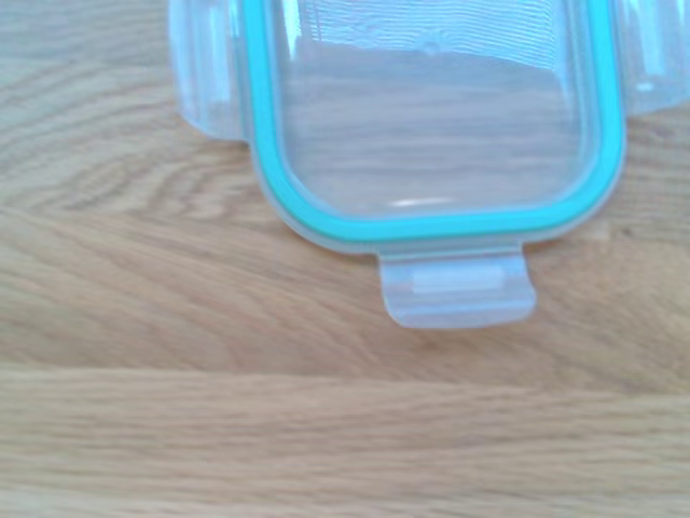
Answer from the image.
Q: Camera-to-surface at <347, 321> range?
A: 22.2 centimeters.
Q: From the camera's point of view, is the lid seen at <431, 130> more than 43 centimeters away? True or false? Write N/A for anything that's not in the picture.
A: False.
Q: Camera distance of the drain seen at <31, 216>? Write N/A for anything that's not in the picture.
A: N/A
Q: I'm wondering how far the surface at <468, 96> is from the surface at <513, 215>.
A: 4.6 centimeters.
